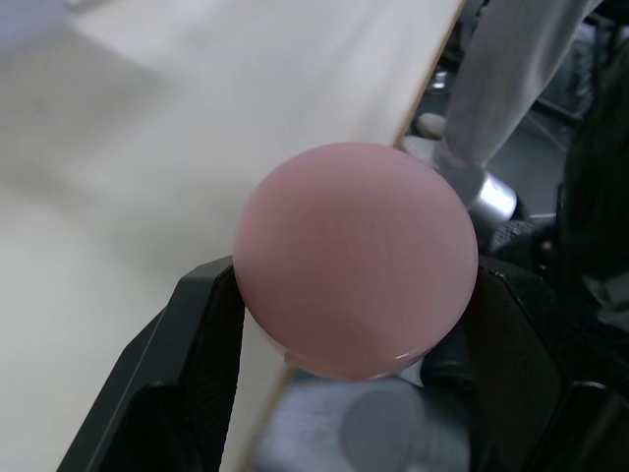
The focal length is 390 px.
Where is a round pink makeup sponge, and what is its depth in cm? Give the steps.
Position in the image: (357, 253)
Endpoints: (280, 166), (431, 347)
Apparent span = √((431 - 280)² + (347 - 166)²) = 236 px
Physical span ≈ 5.0 cm
Distance from the camera = focal length × physical span / apparent span = 390 × 5.0 / 236 = 8.3 cm
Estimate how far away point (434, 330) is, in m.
0.07
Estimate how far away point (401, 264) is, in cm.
7.8
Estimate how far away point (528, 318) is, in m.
0.07
